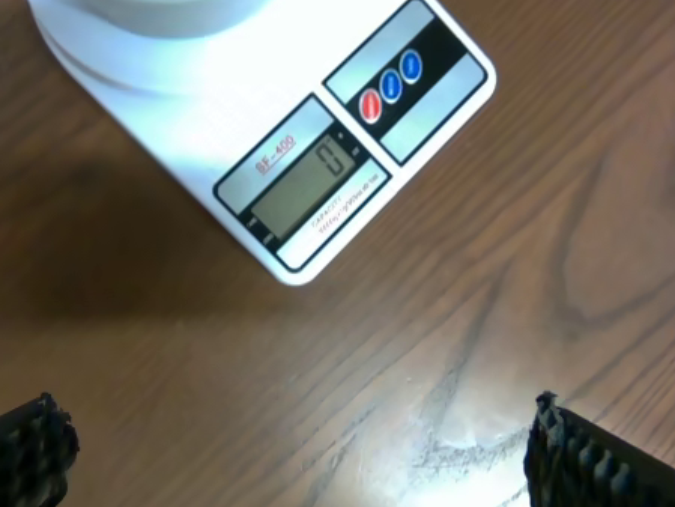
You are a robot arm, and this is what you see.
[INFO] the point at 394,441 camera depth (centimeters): 24
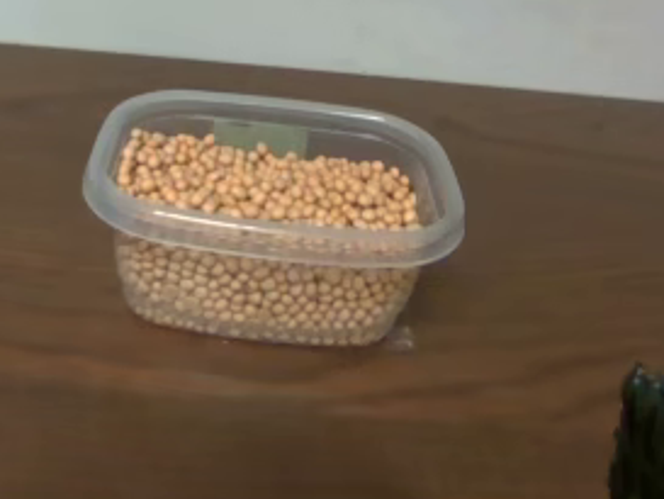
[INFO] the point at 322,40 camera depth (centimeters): 60
